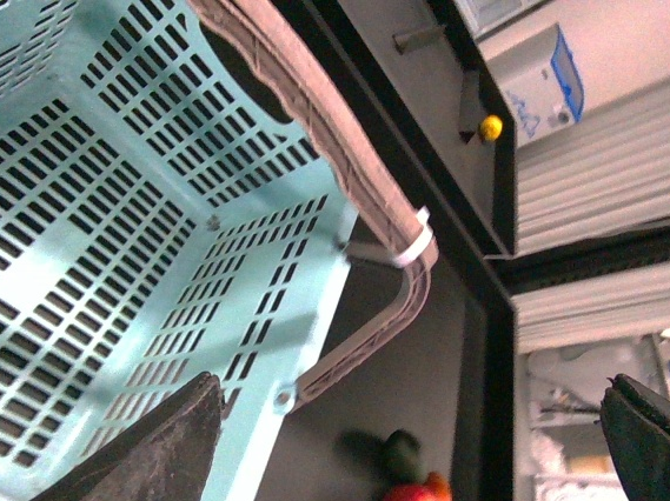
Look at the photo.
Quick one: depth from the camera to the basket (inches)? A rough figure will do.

Around 19 inches.

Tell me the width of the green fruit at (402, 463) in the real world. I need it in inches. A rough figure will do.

It measures about 2 inches.

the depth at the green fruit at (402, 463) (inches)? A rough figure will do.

The depth is 26 inches.

